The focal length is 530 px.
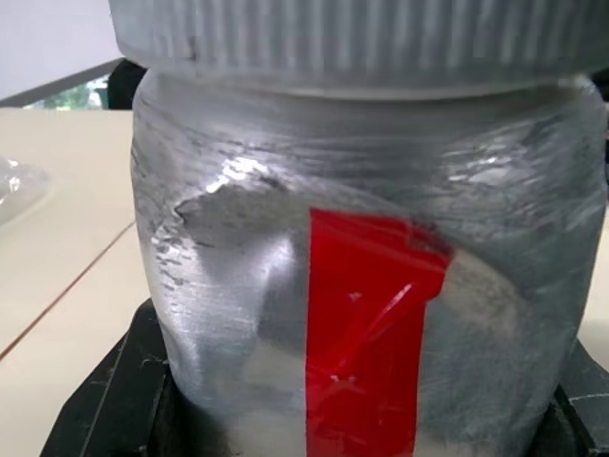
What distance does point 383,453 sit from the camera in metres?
0.06

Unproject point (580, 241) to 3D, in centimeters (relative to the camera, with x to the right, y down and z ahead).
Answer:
(3.0, 0.1, 5.8)

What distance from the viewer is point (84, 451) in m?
0.06

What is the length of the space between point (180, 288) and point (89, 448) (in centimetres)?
2.0

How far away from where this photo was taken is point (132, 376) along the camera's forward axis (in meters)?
0.06

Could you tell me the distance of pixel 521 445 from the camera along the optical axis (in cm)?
6.4

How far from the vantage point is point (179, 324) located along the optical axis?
0.06 meters

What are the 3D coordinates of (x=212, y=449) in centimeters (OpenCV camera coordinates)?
(-1.2, 2.8, 6.5)

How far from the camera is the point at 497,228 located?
0.06 meters

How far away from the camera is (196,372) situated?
6.0 centimetres

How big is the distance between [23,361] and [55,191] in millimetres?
221

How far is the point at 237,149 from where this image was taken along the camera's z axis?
0.179 feet

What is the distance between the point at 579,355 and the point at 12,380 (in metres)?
0.26

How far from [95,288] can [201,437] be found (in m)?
0.28
